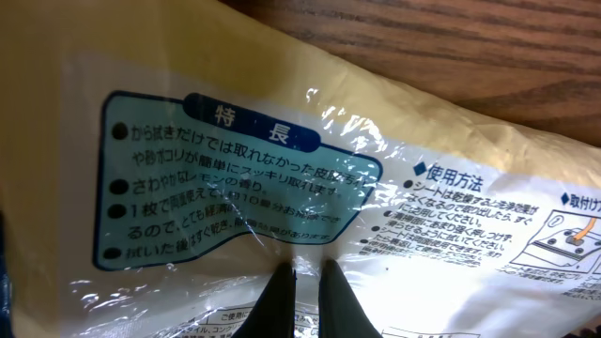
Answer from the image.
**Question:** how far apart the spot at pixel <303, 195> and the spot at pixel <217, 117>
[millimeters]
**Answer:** 32 mm

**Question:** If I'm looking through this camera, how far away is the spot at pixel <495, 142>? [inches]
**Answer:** 3.6 in

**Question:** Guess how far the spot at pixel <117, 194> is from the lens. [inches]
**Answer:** 2.9 in

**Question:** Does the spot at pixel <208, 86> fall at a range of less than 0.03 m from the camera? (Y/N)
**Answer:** N

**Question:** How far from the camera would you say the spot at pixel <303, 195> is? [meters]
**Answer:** 0.088 m

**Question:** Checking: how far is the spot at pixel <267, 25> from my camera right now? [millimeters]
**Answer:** 71 mm

